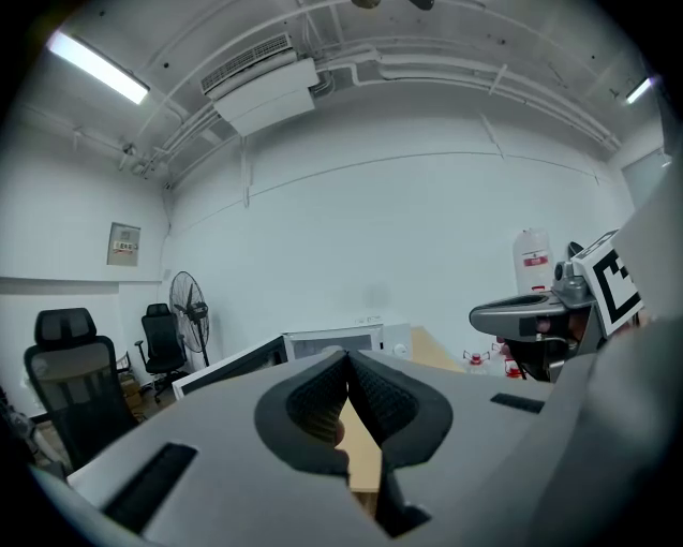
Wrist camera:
So how far away from us is the spot at pixel (458, 194) in this picture? Use millimetres.
1090
i need the depth for the spot at pixel (324, 235)
Use millimetres.
1282
I need to know if the spot at pixel (415, 172) is closer than 800 mm to the camera.
no
How far back from the lens is the spot at pixel (483, 260)? Use millimetres.
1038
So how far away from us is the spot at pixel (372, 298) in this picture? Use millimetres.
1191
Work out how far the spot at pixel (372, 298) is from the spot at pixel (445, 345). Use millimetres.
693
i need the depth for the spot at pixel (445, 345)
Use millimetres.
1064
Is the spot at pixel (480, 196) nearer than 2000 mm to the camera or not?
yes
